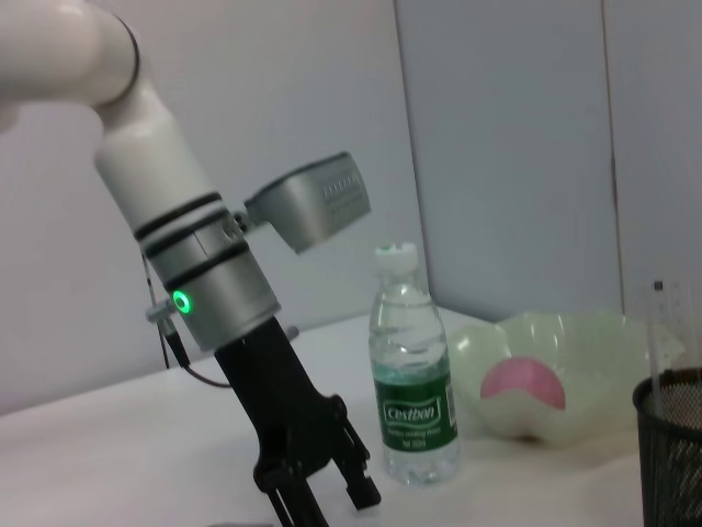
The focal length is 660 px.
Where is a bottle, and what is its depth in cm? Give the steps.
Location: (415, 395)
Edge pixels: (394, 244), (426, 484)
Size in the image = √((426 − 394)² + (484 − 244)²) = 242 px
Real size ≈ 18.2 cm
Distance = focal length × real size ÷ size in the image = 660 × 18.2 ÷ 242 = 49.6 cm
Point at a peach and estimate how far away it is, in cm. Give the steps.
Location: (523, 385)
Edge pixels: (487, 374), (561, 386)
Size in the image = √((561 − 487)² + (386 − 374)²) = 75 px
Real size ≈ 6.0 cm
Distance = focal length × real size ÷ size in the image = 660 × 6.0 ÷ 75 = 52.8 cm
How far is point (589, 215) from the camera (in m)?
0.686
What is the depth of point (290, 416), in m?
0.399
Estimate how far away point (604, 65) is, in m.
0.624
